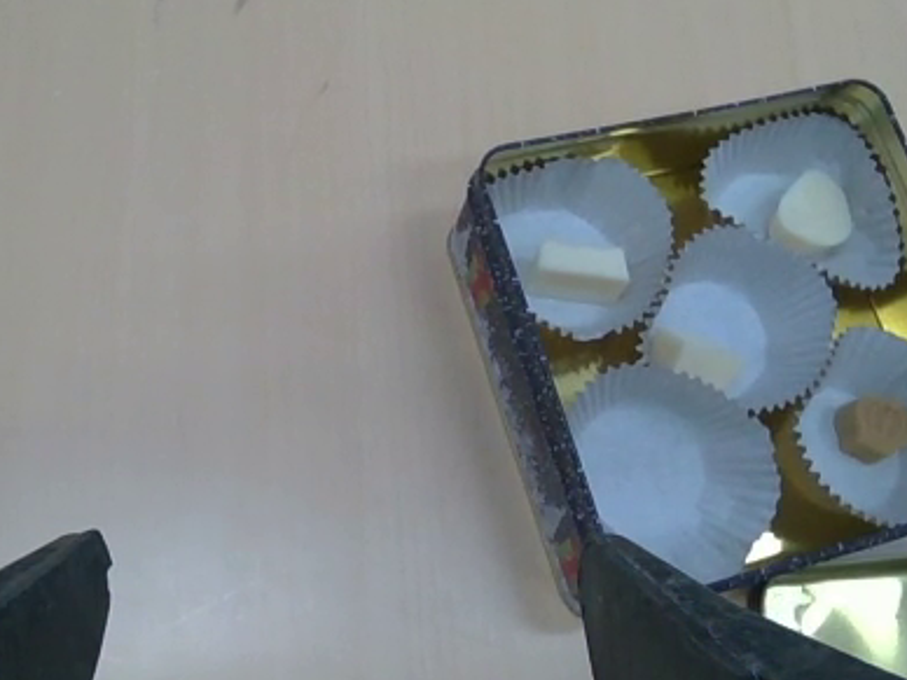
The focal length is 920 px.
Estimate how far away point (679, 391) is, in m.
0.335
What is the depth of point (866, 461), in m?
0.355
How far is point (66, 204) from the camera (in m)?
0.357
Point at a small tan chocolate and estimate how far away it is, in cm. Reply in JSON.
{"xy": [873, 426], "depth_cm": 35.2}
